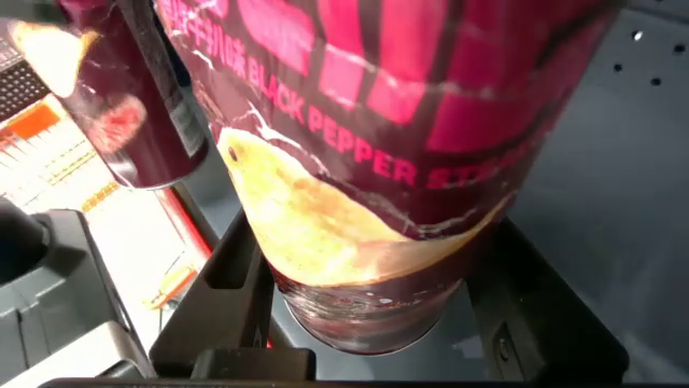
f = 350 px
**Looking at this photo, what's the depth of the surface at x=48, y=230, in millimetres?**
The depth is 434 millimetres.

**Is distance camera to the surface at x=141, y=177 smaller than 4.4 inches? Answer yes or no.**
no

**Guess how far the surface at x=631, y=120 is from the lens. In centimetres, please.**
The camera is 24.3 centimetres from the surface at x=631, y=120.

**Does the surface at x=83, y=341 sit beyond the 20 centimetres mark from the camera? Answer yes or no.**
yes

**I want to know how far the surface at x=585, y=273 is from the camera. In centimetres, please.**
20.5 centimetres, roughly.

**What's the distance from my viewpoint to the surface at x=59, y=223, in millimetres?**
I'd say 445 millimetres.

